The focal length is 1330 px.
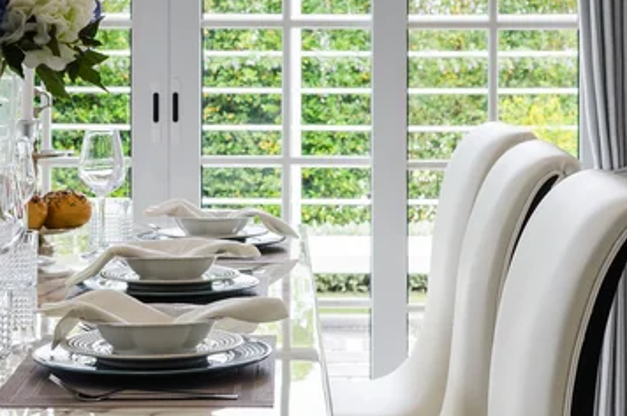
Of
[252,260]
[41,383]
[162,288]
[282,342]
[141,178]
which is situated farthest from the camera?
[141,178]

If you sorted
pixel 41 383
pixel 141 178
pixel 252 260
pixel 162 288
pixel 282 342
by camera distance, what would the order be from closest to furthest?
pixel 41 383
pixel 282 342
pixel 162 288
pixel 252 260
pixel 141 178

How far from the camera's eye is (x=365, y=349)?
162 inches

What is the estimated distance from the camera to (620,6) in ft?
12.8

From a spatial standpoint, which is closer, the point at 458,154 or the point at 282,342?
the point at 282,342

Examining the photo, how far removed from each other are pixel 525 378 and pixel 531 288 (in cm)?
12

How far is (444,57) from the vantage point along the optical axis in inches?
161

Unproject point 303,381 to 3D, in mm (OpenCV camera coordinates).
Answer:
(-10, 185, 1424)

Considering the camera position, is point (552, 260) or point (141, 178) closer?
point (552, 260)

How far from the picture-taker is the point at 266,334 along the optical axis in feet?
5.68

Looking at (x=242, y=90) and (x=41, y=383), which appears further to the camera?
(x=242, y=90)

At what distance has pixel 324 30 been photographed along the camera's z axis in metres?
4.07

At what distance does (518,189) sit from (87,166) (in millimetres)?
973

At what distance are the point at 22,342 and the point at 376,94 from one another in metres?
2.54

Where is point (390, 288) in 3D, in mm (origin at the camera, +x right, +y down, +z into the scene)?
(232, 243, 4069)

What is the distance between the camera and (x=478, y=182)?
2.45 m

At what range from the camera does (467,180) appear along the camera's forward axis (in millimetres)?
2504

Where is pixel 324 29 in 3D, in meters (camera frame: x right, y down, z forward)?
(0.03, -0.54, 4.06)

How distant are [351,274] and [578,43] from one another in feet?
3.23

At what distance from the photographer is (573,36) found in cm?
411

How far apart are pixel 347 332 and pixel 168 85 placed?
3.06 feet

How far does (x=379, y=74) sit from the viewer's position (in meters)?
4.06

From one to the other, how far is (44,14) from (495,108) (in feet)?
7.60
